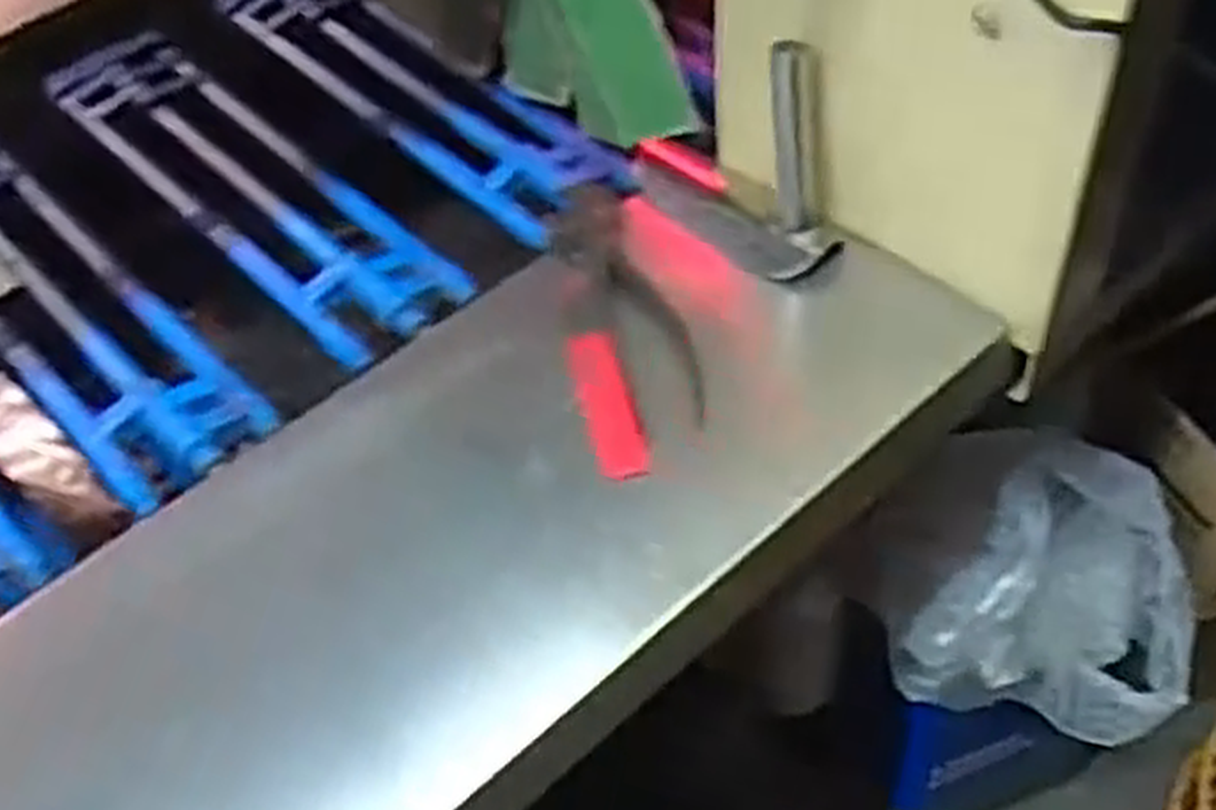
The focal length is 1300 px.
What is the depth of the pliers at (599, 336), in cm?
72.1
